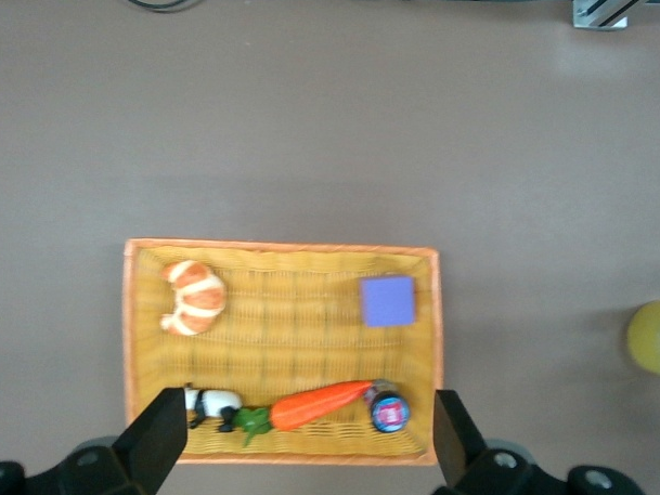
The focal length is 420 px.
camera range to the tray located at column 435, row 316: 53.7 centimeters
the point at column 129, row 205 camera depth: 58.5 centimeters
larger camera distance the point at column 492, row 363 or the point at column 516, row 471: the point at column 492, row 363
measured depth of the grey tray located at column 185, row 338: not in view
